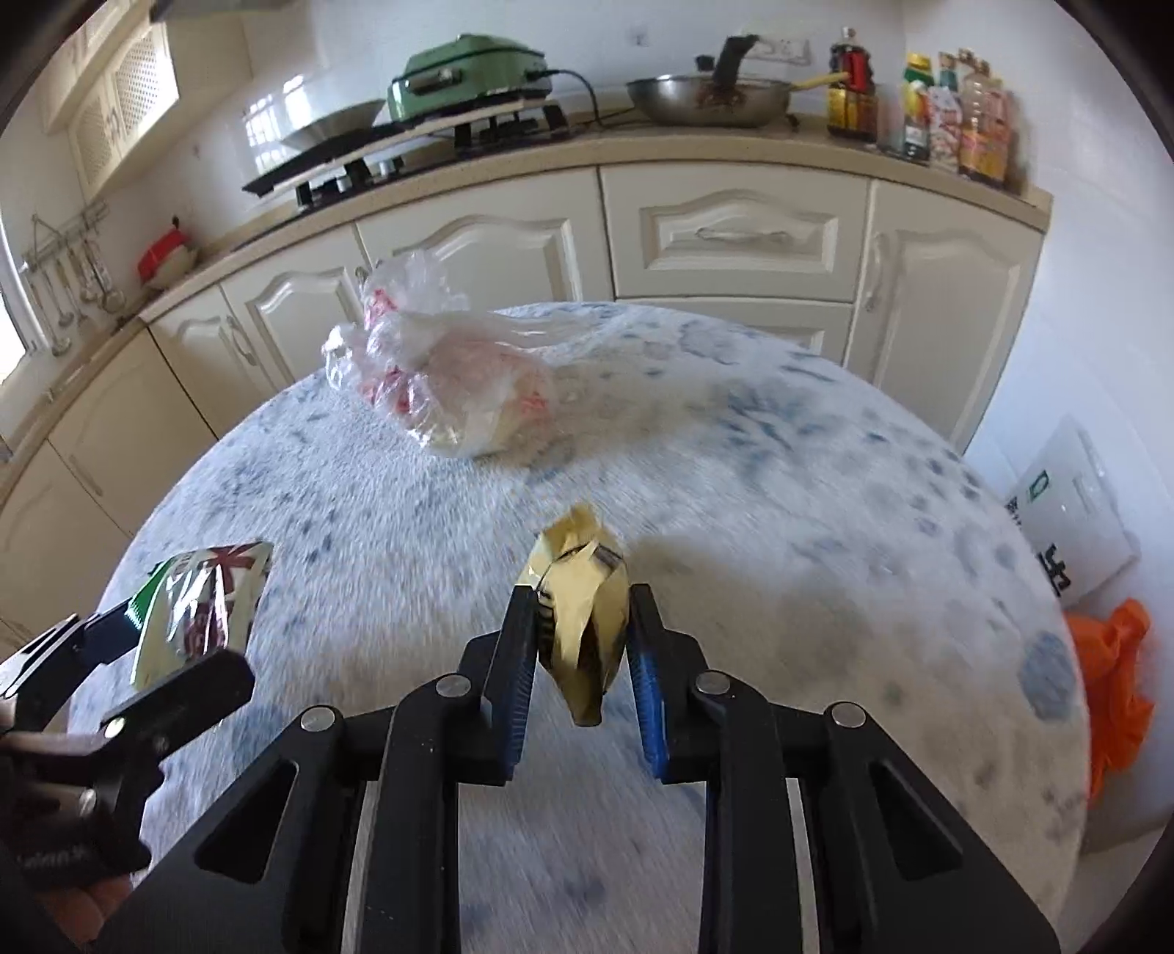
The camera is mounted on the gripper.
Side to side, the width of the wrapper at (577, 568) is about 0.022 metres.
Measured from the camera, the wrapper at (577, 568) is 0.109 metres away.
